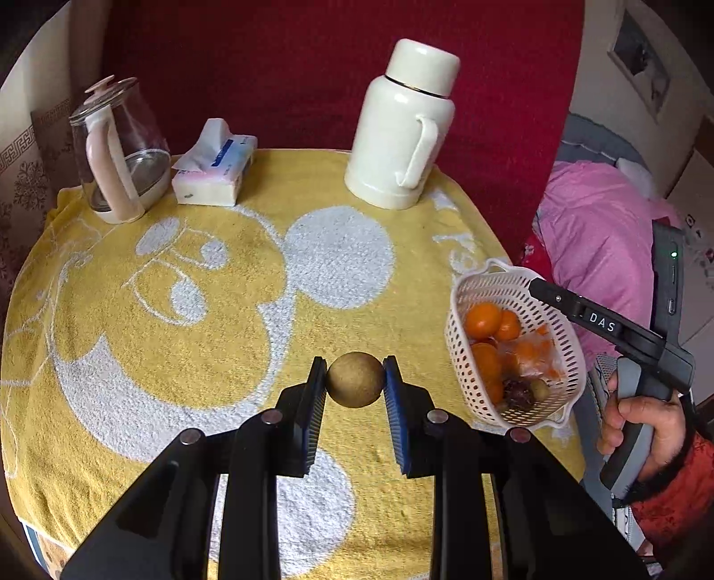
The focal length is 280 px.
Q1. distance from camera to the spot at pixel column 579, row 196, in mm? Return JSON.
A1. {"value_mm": 920}

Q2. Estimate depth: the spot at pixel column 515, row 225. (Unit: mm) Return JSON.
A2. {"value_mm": 1032}

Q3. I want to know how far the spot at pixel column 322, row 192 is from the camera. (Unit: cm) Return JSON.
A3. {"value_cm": 38.0}

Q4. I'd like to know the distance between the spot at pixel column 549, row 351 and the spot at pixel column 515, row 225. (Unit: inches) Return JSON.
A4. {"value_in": 39.6}

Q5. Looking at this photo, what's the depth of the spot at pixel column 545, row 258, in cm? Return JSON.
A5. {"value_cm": 103.5}

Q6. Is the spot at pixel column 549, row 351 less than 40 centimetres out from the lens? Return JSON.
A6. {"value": true}

